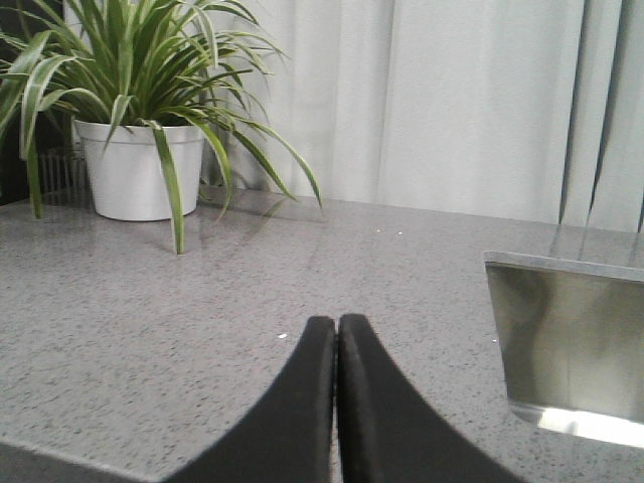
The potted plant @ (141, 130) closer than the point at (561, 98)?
Yes

